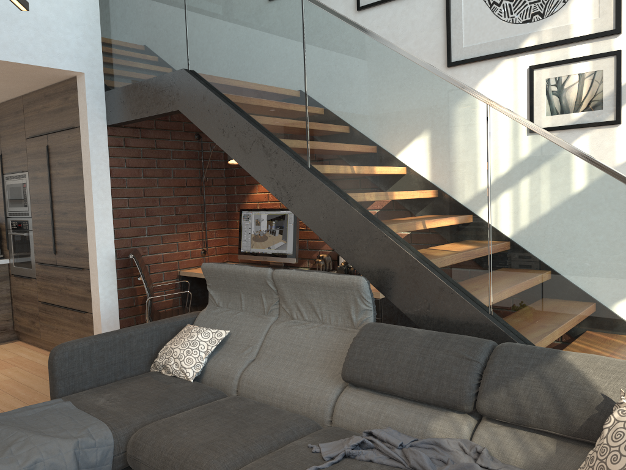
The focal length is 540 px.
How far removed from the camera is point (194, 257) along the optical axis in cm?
505

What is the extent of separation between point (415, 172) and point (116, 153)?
9.18 feet

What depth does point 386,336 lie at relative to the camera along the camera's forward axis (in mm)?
2470

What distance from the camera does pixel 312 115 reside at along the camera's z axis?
9.91 ft

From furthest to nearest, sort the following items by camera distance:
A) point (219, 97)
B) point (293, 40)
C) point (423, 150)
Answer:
point (219, 97) → point (293, 40) → point (423, 150)

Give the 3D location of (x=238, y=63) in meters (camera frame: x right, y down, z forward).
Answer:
(-0.46, -1.07, 3.37)

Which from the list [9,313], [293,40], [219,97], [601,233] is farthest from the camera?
[9,313]

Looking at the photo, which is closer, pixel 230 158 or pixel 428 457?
pixel 428 457

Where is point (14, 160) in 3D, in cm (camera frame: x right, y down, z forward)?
(-288, -72, 522)

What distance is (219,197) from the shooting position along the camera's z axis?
5257mm

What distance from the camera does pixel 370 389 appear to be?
2.43 m

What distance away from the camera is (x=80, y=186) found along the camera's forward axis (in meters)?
4.40

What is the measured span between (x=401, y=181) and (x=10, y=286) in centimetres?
461

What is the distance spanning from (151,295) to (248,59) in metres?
1.95

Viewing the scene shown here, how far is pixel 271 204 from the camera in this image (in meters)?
4.92

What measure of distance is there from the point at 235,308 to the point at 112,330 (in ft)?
5.38

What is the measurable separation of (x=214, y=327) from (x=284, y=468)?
1.46 metres

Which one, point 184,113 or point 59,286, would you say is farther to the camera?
point 59,286

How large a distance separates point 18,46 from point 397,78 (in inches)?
111

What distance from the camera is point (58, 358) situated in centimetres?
281

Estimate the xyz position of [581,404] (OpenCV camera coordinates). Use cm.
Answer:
(92, 58, 185)

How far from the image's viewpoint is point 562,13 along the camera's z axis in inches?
126

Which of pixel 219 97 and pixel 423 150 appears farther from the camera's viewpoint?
pixel 219 97
